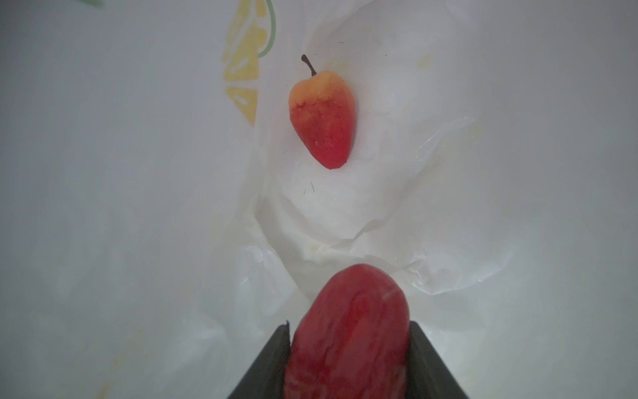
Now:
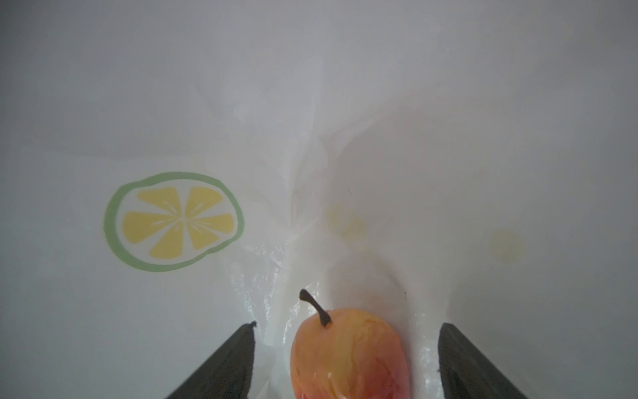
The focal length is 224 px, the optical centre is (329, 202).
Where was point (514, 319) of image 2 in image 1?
[532, 184]
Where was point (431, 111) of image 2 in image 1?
[507, 39]
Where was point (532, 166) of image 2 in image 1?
[570, 87]
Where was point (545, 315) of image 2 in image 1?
[552, 181]
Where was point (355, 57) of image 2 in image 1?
out of view
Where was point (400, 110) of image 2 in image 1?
[481, 34]
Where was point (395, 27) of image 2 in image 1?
out of view
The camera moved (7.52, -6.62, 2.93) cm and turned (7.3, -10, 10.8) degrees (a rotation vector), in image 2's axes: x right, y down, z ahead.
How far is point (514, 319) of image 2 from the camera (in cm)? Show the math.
Same point in image 1: (532, 184)
Lens distortion: small, but non-square pixels can throw off triangulation
Estimated depth ≈ 9.3 cm
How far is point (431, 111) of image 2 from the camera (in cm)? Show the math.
Same point in image 1: (507, 39)
Lens distortion: small, but non-square pixels can throw off triangulation
Estimated depth ≈ 11.7 cm
